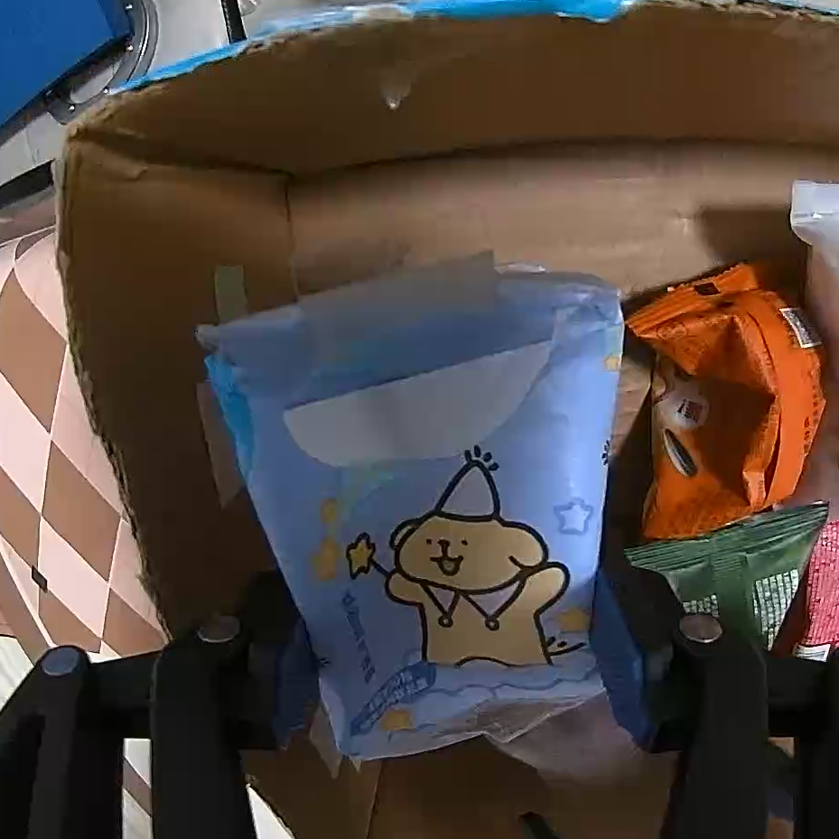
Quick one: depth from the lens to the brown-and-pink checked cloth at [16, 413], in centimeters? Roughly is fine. roughly 20 centimeters
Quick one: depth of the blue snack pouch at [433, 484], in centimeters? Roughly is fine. roughly 8 centimeters
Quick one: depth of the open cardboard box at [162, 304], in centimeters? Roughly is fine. roughly 9 centimeters
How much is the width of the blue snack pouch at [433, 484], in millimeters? roughly 56 millimeters
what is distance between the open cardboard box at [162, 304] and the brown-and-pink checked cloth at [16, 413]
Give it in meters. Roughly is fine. roughly 0.19 meters
